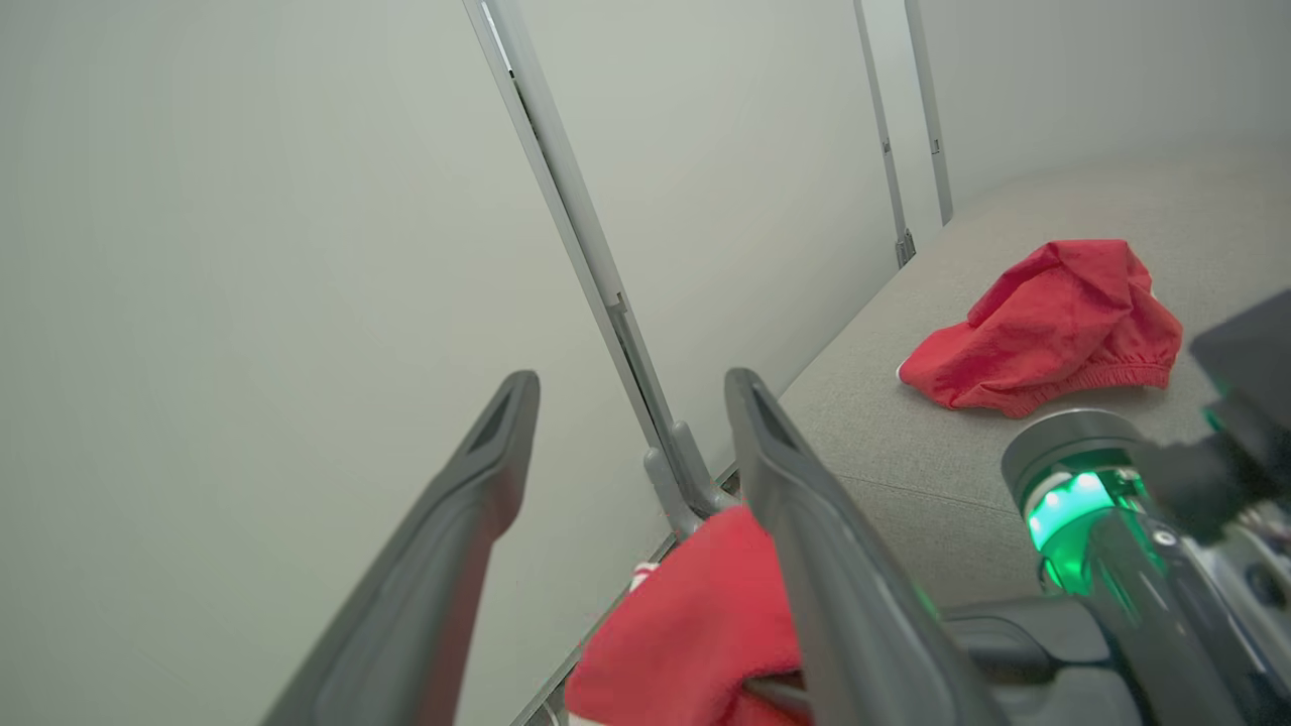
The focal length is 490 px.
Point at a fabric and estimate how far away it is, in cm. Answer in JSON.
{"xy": [1069, 329], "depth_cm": 37.6}
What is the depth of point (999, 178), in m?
1.226
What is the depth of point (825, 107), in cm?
117.9
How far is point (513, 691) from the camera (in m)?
0.656
